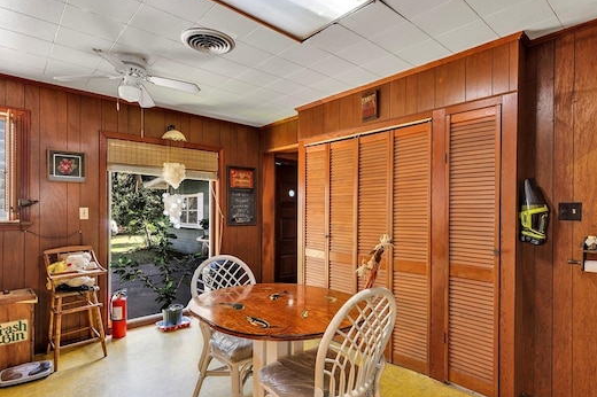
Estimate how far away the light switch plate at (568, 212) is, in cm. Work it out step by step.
Endpoints: (558, 211), (582, 211)
Actual size ≈ 15.9 cm
Apparent size = 582 - 558 = 24 px
Focal length ≈ 340 px
Distance from the camera = focal length × actual size / apparent size = 340 × 15.9 / 24 = 225.2 cm
